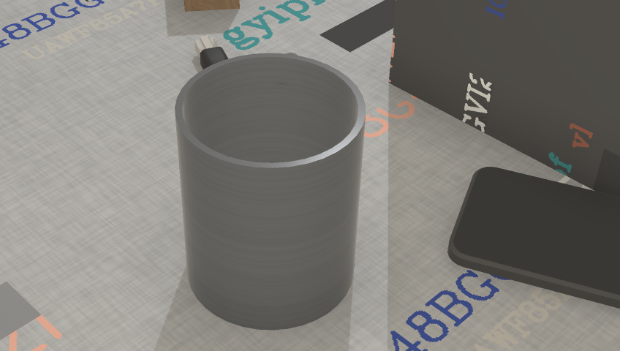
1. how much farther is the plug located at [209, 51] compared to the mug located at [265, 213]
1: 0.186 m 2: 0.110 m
1
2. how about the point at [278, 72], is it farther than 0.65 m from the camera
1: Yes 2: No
2
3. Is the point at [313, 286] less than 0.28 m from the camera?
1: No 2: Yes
1
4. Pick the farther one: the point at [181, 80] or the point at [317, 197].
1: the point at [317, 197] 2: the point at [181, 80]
2
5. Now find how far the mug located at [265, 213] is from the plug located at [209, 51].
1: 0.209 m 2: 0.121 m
1
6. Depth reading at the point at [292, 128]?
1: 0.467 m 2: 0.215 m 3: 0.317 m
1
